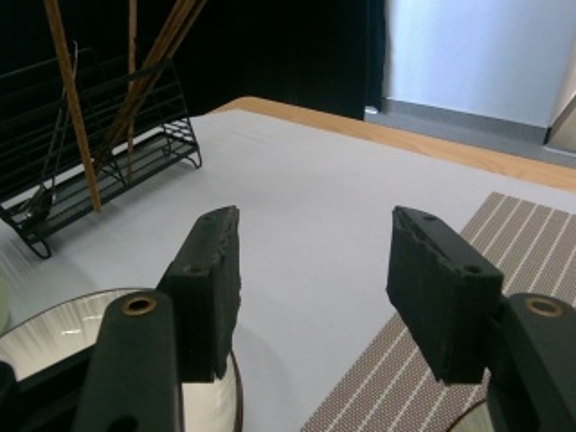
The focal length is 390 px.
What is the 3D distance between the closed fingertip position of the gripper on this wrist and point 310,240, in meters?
0.231

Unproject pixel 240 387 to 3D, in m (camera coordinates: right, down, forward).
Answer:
(-0.024, 0.087, 0.198)

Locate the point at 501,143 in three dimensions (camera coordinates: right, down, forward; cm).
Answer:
(89.5, -30.6, 165.0)

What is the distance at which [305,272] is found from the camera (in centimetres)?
31.2

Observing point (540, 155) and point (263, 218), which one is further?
point (540, 155)

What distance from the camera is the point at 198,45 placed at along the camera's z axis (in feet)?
4.441

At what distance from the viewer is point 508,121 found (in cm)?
164.2

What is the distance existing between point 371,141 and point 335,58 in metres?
1.093

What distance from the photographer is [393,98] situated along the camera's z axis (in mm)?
1985

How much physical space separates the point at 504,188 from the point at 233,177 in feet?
0.910

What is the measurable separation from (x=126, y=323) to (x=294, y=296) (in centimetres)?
23.8

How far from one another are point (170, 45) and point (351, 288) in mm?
290

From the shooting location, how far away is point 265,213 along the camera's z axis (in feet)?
1.257

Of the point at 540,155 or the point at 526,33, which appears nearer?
the point at 526,33

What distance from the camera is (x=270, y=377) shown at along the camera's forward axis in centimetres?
24.4

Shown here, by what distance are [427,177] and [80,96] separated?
33.5 cm

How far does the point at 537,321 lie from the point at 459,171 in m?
0.369

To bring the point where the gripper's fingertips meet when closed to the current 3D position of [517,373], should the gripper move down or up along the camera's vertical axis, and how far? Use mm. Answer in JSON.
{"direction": "down", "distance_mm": 19}

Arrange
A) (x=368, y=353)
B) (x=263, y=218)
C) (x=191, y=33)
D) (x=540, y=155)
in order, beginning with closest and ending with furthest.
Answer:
(x=368, y=353)
(x=263, y=218)
(x=191, y=33)
(x=540, y=155)

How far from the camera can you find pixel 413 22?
171.0cm

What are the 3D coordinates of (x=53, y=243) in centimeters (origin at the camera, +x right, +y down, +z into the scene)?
(-23.4, 2.8, 38.3)

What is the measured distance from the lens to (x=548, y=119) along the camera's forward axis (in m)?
1.551

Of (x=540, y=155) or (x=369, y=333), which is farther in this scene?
(x=540, y=155)

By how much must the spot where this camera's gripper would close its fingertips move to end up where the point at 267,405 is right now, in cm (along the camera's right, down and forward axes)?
(-1.9, 10.6, 11.7)

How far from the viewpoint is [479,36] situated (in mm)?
1555

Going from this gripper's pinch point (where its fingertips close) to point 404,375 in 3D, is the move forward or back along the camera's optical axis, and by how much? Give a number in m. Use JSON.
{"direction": "forward", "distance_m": 0.122}

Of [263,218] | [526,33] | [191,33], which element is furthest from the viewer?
[526,33]
